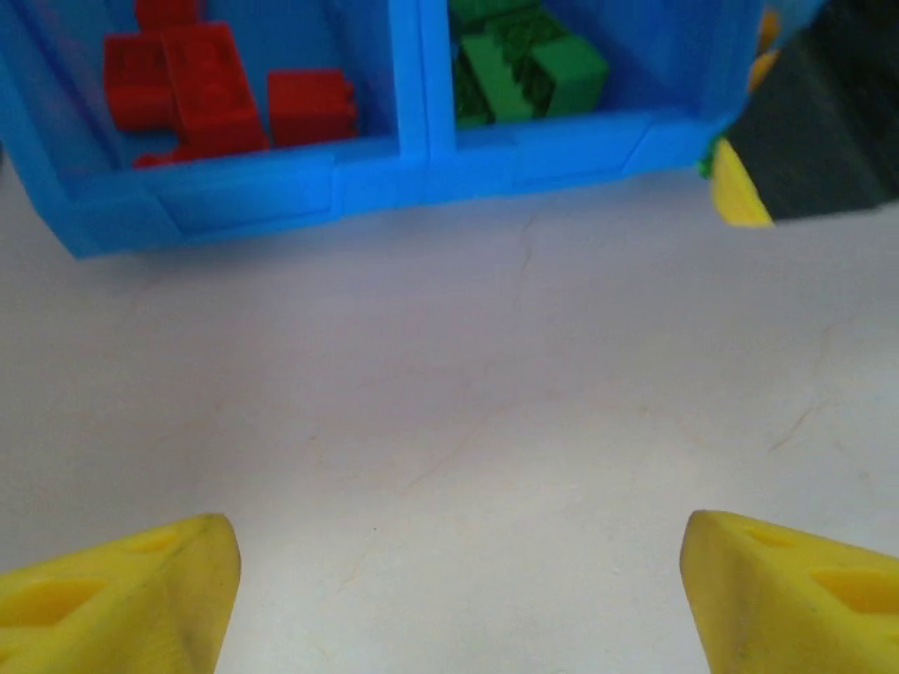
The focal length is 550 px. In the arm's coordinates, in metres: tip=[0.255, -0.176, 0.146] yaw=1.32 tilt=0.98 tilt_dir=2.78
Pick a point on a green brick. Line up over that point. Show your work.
Green brick: at (507, 101)
Going straight down, the gripper lands at: (404, 603)
Offset right in the picture ≈ 0.043 m
Offset up in the picture ≈ 0.238 m
Picture right, in the arm's axes = (cos(yaw), sin(yaw)) = (cos(1.32), sin(1.32)) = (0.248, 0.969)
Picture up, in the arm's axes = (-sin(yaw), cos(yaw)) = (-0.969, 0.248)
Move = offset right × picture right + offset up × picture up = 0.043 × (0.248, 0.969) + 0.238 × (-0.969, 0.248) = (-0.220, 0.101) m
Target = tip + move = (0.255, -0.176) + (-0.220, 0.101) = (0.035, -0.075) m
Distance to move = √((-0.220)² + 0.101²) = 0.242 m
Lined up to begin with (within 0.02 m)? 0.242 ≥ 0.02, so no
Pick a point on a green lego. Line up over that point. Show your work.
Green lego: at (563, 76)
Going straight down, the gripper lands at: (404, 603)
Offset right in the picture ≈ 0.077 m
Offset up in the picture ≈ 0.265 m
Picture right, in the arm's axes = (cos(yaw), sin(yaw)) = (cos(1.32), sin(1.32)) = (0.248, 0.969)
Picture up, in the arm's axes = (-sin(yaw), cos(yaw)) = (-0.969, 0.248)
Move = offset right × picture right + offset up × picture up = 0.077 × (0.248, 0.969) + 0.265 × (-0.969, 0.248) = (-0.238, 0.140) m
Target = tip + move = (0.255, -0.176) + (-0.238, 0.140) = (0.017, -0.036) m
Distance to move = √((-0.238)² + 0.140²) = 0.276 m
Lined up to begin with (within 0.02 m)? 0.276 ≥ 0.02, so no
